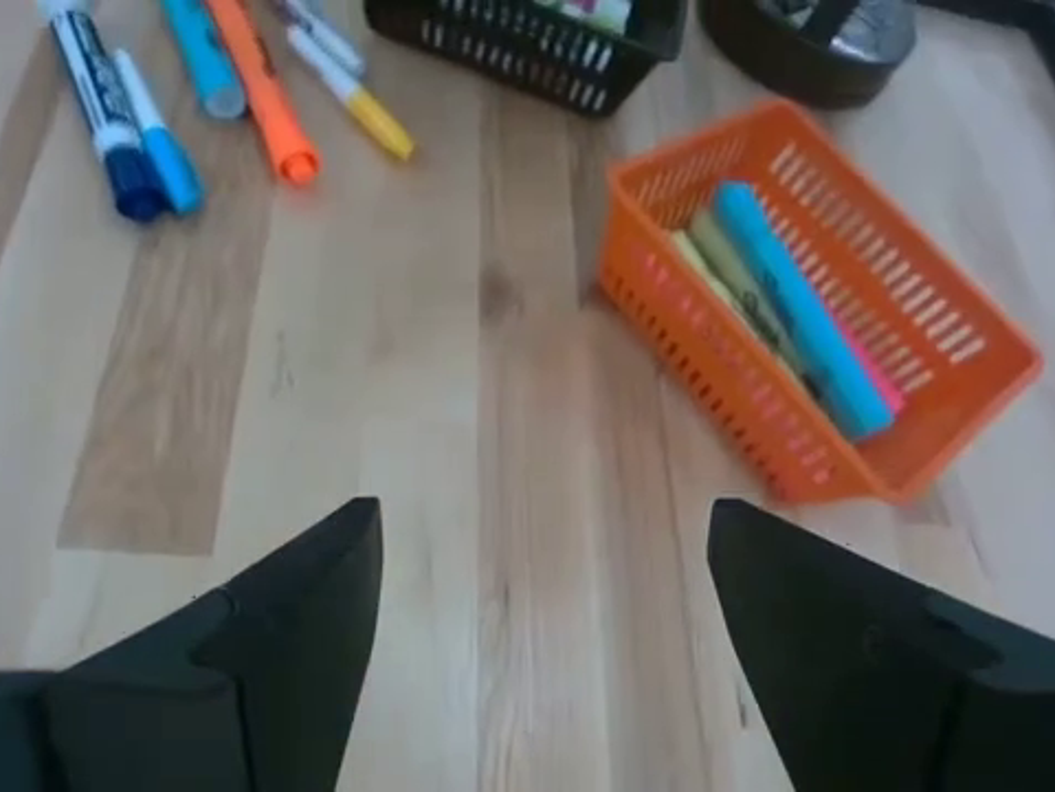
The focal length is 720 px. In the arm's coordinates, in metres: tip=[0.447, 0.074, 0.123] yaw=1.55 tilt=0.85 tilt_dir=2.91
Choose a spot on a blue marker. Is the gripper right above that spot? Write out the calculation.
Blue marker: at (141, 201)
Going straight down, the gripper lands at: (413, 643)
Gap right in the image ≈ -0.112 m
Gap up in the image ≈ 0.154 m
Image right, in the arm's axes = (cos(yaw), sin(yaw)) = (cos(1.55), sin(1.55)) = (0.021, 1.000)
Image up, in the arm's axes = (-sin(yaw), cos(yaw)) = (-1.000, 0.021)
Move = gap right · image right + gap up · image up = -0.112 · (0.021, 1.000) + 0.154 · (-1.000, 0.021) = (-0.156, -0.109) m
Goal = tip + move = (0.447, 0.074) + (-0.156, -0.109) = (0.291, -0.035) m
Length of the move = √((-0.156)² + (-0.109)²) = 0.190 m
Lined up (within 0.02 m)? 0.190 ≥ 0.02, so no
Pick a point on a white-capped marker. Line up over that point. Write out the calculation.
White-capped marker: at (165, 155)
Going straight down, the gripper lands at: (413, 643)
Gap right in the image ≈ -0.107 m
Gap up in the image ≈ 0.174 m
Image right, in the arm's axes = (cos(yaw), sin(yaw)) = (cos(1.55), sin(1.55)) = (0.021, 1.000)
Image up, in the arm's axes = (-sin(yaw), cos(yaw)) = (-1.000, 0.021)
Move = gap right · image right + gap up · image up = -0.107 · (0.021, 1.000) + 0.174 · (-1.000, 0.021) = (-0.176, -0.103) m
Goal = tip + move = (0.447, 0.074) + (-0.176, -0.103) = (0.271, -0.029) m
Length of the move = √((-0.176)² + (-0.103)²) = 0.204 m
Lined up before moving (within 0.02 m)? 0.204 ≥ 0.02, so no
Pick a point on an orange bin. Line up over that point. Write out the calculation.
Orange bin: at (952, 353)
Going straight down, the gripper lands at: (413, 643)
Gap right in the image ≈ 0.214 m
Gap up in the image ≈ 0.117 m
Image right, in the arm's axes = (cos(yaw), sin(yaw)) = (cos(1.55), sin(1.55)) = (0.021, 1.000)
Image up, in the arm's axes = (-sin(yaw), cos(yaw)) = (-1.000, 0.021)
Move = gap right · image right + gap up · image up = 0.214 · (0.021, 1.000) + 0.117 · (-1.000, 0.021) = (-0.113, 0.216) m
Goal = tip + move = (0.447, 0.074) + (-0.113, 0.216) = (0.334, 0.290) m
Length of the move = √((-0.113)² + 0.216²) = 0.244 m
Lined up before moving (within 0.02 m)? 0.244 ≥ 0.02, so no
